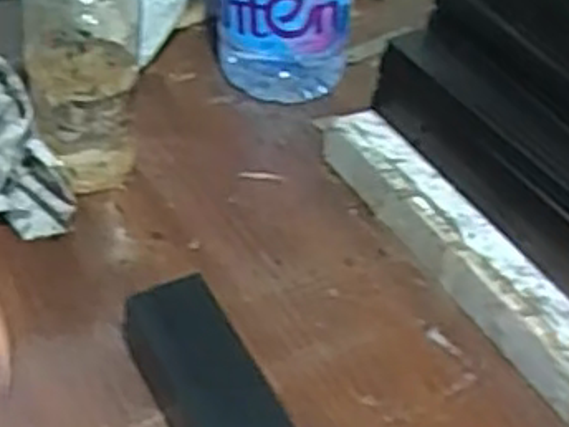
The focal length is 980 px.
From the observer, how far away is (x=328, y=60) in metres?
0.753

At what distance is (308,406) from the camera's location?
1.824ft

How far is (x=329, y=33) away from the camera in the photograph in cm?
72.3

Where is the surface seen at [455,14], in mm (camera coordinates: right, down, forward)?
(109, -127, 612)

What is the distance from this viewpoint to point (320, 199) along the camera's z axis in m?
0.695

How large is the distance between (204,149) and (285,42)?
0.100 metres

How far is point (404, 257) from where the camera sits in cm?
65.6

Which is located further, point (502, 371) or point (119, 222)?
point (119, 222)

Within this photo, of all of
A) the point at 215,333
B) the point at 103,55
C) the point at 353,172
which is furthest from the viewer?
the point at 353,172

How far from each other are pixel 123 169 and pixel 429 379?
9.97 inches

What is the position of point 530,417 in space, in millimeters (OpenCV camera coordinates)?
(141, 117, 565)

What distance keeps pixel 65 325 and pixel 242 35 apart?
0.257 meters

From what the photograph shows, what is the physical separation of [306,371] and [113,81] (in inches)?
8.61

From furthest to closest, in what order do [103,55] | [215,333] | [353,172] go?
[353,172], [103,55], [215,333]

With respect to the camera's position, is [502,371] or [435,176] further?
[435,176]

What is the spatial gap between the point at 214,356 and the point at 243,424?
0.041m

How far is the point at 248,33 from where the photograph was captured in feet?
2.368

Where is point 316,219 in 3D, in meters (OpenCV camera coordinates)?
(0.022, 0.004, 0.676)

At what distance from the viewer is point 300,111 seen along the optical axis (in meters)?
0.763

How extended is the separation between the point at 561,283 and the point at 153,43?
0.365 m

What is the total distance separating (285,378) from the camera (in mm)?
570

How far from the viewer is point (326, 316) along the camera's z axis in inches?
24.07

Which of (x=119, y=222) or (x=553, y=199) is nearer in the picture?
(x=553, y=199)
